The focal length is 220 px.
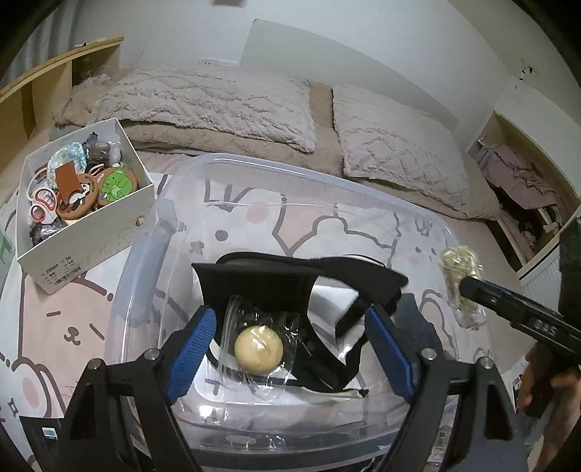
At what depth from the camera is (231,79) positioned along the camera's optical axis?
0.515 metres

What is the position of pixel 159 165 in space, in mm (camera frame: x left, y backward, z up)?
(317, -456, 207)

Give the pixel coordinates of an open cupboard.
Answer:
(526, 189)

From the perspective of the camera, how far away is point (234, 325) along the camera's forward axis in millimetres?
255

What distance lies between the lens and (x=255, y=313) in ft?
0.847

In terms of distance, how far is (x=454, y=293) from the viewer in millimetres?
164

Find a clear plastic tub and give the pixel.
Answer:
[254,162]

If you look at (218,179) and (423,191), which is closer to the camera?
(218,179)

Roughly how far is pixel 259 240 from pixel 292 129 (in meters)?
0.339

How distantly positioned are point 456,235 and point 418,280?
406 millimetres

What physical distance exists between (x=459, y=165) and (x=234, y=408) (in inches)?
44.16

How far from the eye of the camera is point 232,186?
0.221 meters

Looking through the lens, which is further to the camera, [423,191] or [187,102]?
[423,191]

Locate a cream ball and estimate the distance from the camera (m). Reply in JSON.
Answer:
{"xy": [258, 349], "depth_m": 0.226}

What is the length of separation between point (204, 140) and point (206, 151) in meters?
0.031

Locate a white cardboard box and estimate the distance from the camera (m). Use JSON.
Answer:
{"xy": [121, 214], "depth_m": 0.262}

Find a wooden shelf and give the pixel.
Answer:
(46, 82)

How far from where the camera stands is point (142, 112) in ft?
1.266

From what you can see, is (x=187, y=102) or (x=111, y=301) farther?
(x=187, y=102)

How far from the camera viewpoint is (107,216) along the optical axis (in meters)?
0.240

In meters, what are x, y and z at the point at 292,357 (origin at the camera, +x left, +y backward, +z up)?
(-0.006, -0.261, -0.138)

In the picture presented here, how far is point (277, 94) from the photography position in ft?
1.863
